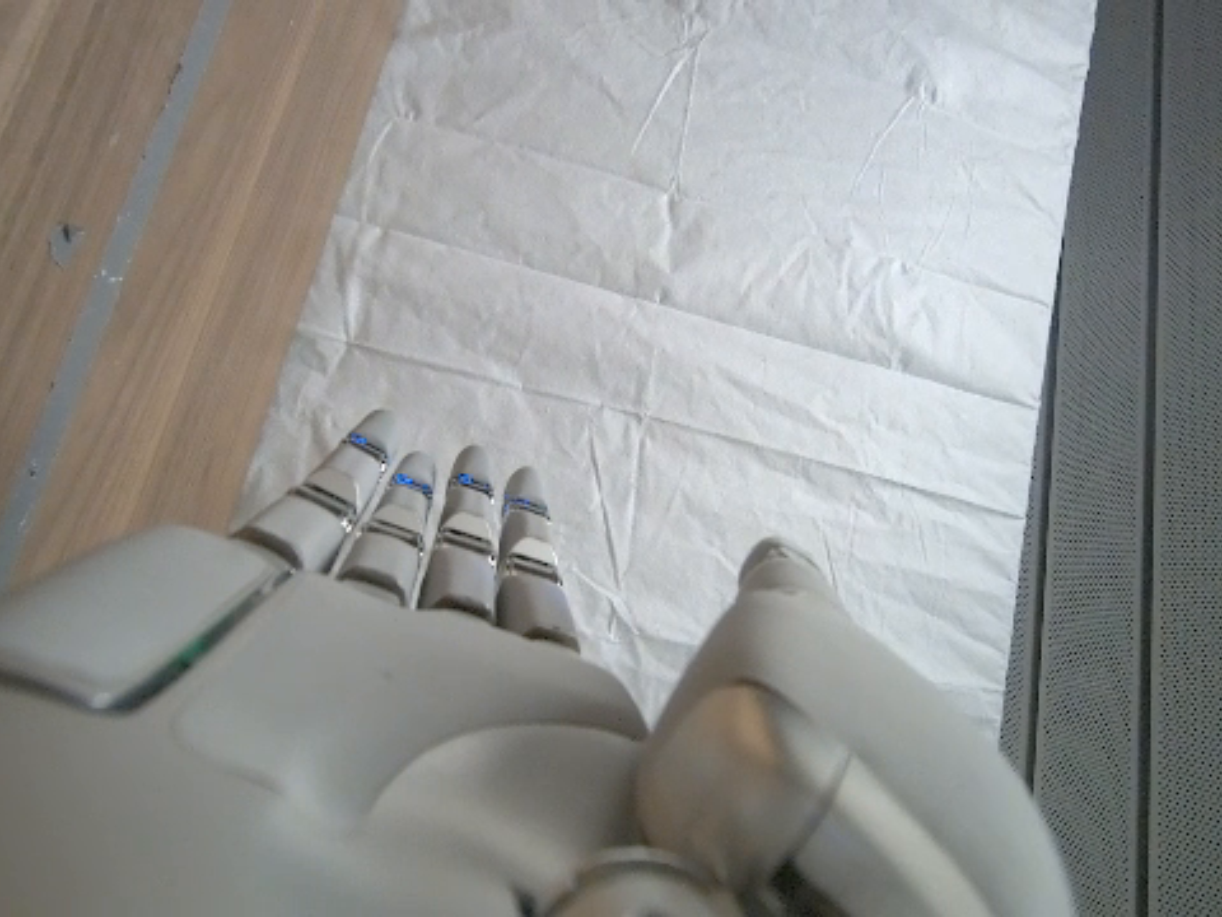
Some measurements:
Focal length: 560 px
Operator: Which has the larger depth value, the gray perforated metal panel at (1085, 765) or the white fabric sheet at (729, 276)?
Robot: The gray perforated metal panel is the more distant one.
